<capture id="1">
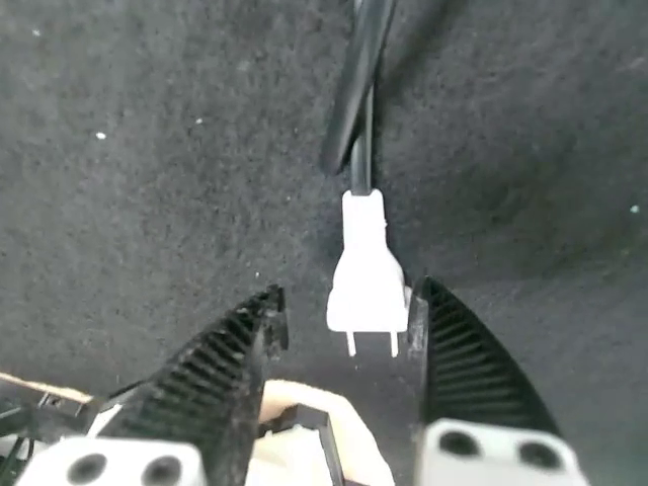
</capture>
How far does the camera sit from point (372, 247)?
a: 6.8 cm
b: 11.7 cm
b
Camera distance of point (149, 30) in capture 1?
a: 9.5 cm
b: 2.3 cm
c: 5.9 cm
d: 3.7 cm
a
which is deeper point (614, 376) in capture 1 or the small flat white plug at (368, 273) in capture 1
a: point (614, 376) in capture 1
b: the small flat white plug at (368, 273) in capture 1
a
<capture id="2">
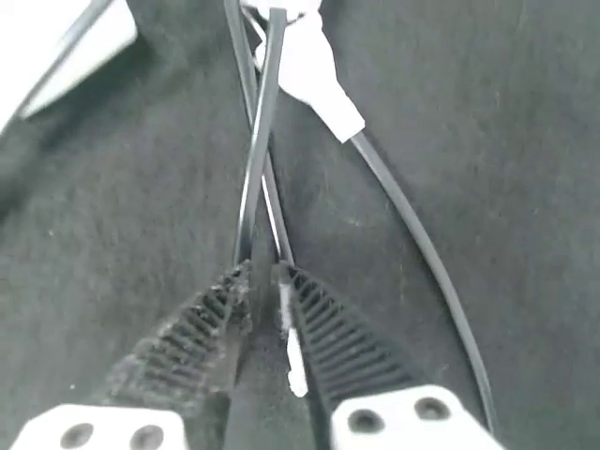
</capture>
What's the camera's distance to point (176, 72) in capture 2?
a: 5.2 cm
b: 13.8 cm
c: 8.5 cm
b
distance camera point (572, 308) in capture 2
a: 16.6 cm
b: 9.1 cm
a
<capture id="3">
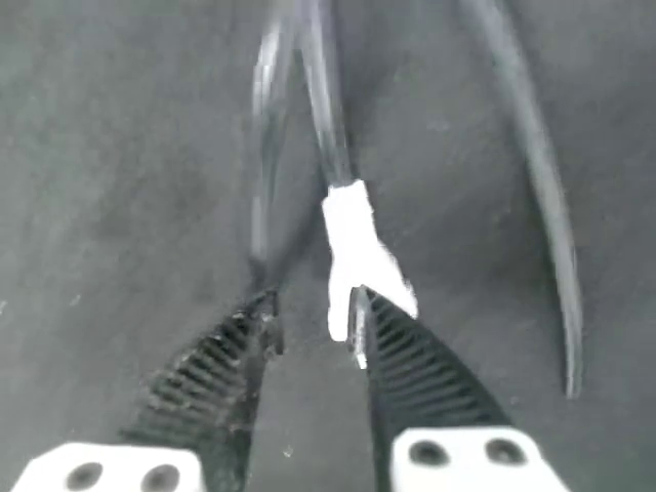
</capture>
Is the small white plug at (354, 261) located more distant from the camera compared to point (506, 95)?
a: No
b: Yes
b
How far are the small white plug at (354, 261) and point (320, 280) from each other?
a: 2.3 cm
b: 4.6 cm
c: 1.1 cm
c
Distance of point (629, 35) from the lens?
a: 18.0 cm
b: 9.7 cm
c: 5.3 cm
b
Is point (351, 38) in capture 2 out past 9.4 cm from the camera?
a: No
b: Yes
b
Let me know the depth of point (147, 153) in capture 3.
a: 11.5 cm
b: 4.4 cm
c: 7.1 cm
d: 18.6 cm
a
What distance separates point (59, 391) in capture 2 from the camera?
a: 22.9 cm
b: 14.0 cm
b
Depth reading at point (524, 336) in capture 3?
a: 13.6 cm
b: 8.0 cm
a
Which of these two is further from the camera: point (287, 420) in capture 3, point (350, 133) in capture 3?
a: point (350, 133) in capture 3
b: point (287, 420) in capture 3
b
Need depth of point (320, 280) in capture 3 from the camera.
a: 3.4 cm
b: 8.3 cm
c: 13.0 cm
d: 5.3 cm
c
